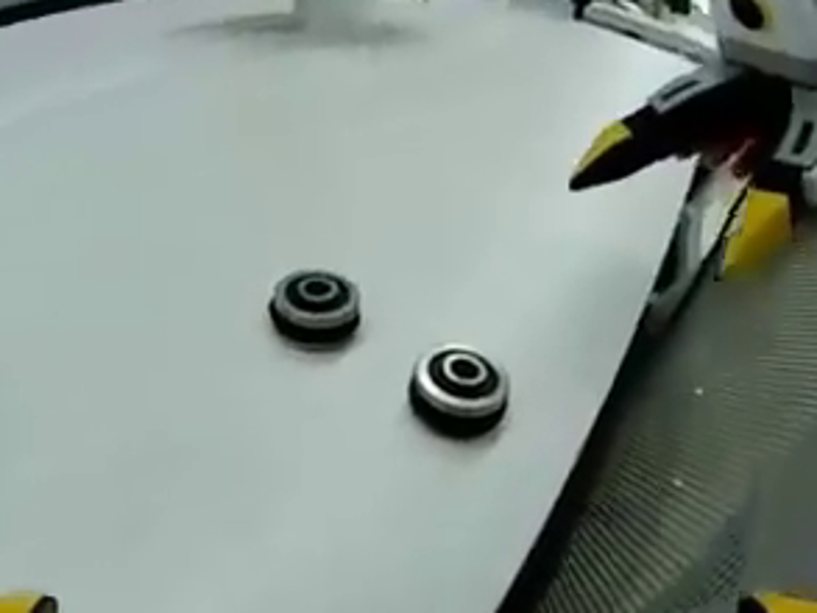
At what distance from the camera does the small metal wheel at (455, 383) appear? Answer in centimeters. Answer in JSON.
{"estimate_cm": 25}
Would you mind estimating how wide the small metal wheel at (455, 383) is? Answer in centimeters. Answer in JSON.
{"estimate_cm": 4}
